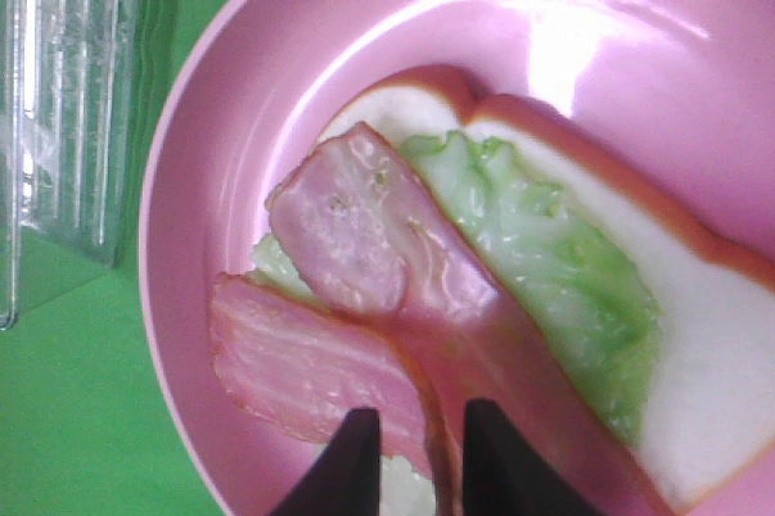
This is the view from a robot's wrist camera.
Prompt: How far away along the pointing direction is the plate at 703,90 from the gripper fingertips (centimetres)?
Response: The plate at 703,90: 4.6 cm.

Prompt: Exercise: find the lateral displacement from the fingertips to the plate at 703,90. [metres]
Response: From here, 0.065 m to the right.

